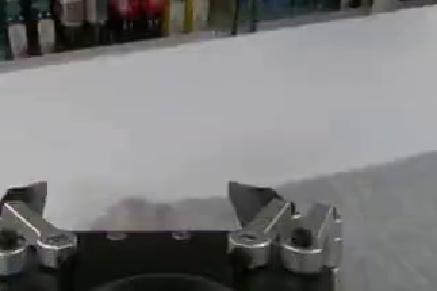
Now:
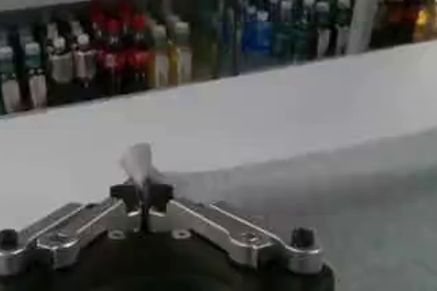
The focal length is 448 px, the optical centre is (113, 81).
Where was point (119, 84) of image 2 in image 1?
[132, 30]
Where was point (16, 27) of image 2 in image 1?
out of view
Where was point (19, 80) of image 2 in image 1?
[26, 24]
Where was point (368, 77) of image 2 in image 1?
[431, 35]
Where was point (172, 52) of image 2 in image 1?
out of view
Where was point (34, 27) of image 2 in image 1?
out of view
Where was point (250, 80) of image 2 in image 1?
[295, 34]
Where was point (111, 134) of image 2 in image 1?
[139, 94]
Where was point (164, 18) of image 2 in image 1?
out of view
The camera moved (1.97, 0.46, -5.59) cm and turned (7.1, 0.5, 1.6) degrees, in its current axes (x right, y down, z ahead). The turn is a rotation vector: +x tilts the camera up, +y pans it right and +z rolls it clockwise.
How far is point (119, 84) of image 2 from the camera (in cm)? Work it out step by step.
In image 1: (132, 30)
Lens distortion: small
Without the rotation = (132, 30) rotated by (-7.1, -0.5, -1.6) degrees = (127, 85)
Disparity in x = 127 - 119 = 8 px, too small to triangulate
Estimated depth ≈ 130.5 cm
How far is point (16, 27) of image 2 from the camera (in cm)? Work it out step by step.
In image 1: out of view, so can't triangulate
Estimated depth ≈ 136.4 cm
